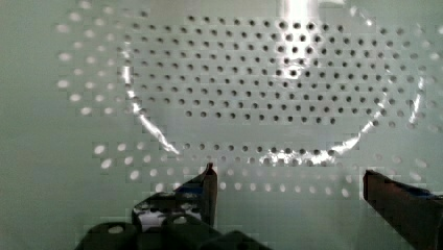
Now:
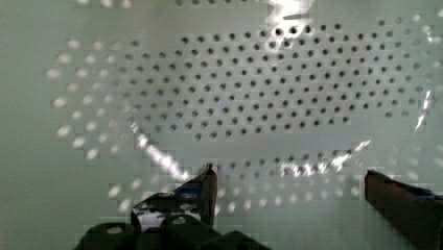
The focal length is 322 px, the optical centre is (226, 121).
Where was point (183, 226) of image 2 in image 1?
on the gripper
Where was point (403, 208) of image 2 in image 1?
on the gripper
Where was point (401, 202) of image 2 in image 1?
on the gripper
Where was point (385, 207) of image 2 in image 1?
on the gripper
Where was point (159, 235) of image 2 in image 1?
on the gripper
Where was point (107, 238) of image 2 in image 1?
on the gripper
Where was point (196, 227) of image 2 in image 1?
on the gripper
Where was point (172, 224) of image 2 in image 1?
on the gripper
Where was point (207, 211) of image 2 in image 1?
on the gripper
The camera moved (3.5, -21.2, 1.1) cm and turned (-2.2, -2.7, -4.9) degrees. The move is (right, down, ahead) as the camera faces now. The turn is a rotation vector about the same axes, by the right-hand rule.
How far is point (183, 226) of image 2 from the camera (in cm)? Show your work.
Match in image 1: it moves with the camera, so can't triangulate
Depth ≈ 10.0 cm
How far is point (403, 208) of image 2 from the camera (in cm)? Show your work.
Match in image 1: it moves with the camera, so can't triangulate
Depth ≈ 13.7 cm
